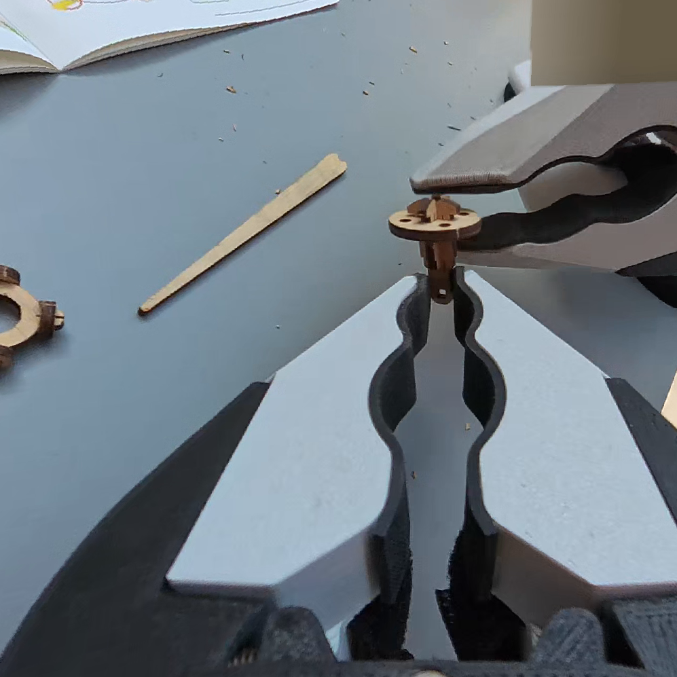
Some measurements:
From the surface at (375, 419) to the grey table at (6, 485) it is 9.0 cm.
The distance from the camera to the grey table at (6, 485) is 13.5 cm.
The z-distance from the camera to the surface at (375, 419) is 8.8 cm.
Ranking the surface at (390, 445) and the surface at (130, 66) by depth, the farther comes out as the surface at (130, 66).
